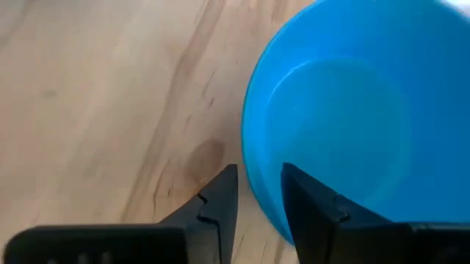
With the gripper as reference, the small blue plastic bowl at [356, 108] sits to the right.
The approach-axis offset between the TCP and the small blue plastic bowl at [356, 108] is 0.029 metres.
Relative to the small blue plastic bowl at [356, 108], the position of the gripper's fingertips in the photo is lower.
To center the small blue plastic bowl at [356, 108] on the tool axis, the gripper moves 0.053 metres to the right and 0.022 metres up.
